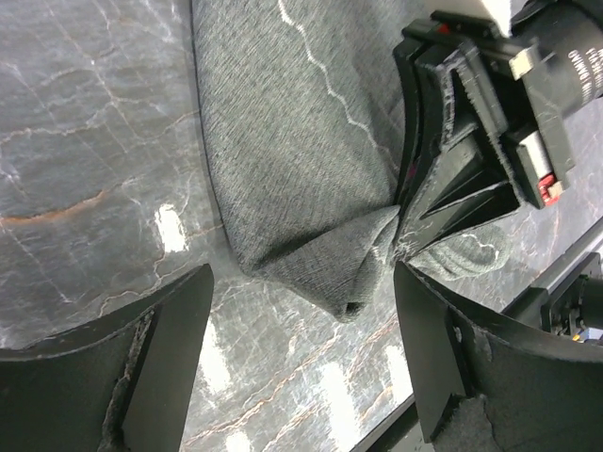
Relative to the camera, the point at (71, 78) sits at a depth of 13.4 centimetres.
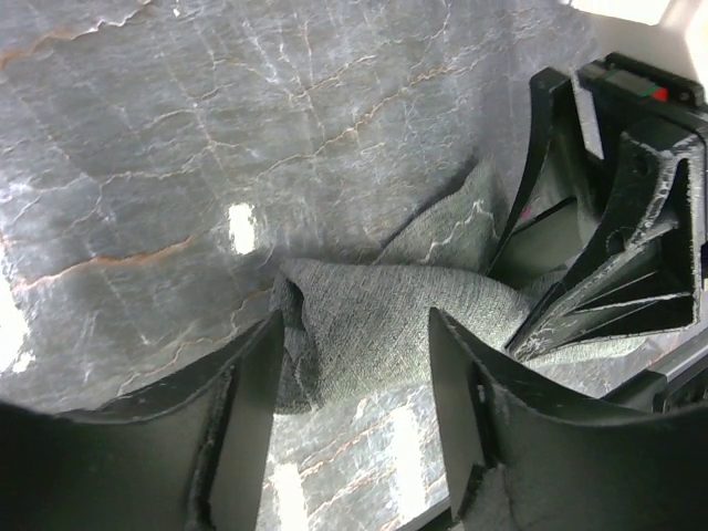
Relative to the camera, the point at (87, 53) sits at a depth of 13.9 centimetres.
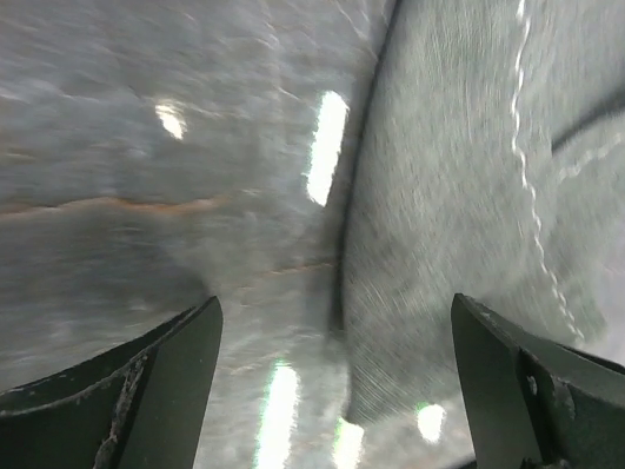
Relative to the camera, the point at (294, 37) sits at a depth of 14.1 centimetres.
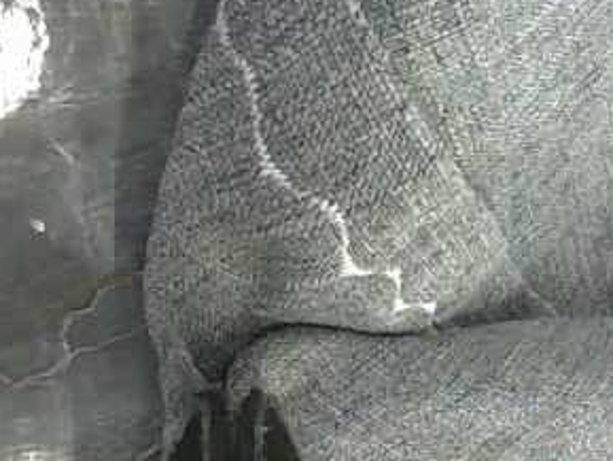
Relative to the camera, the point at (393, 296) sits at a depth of 15.8 centimetres.
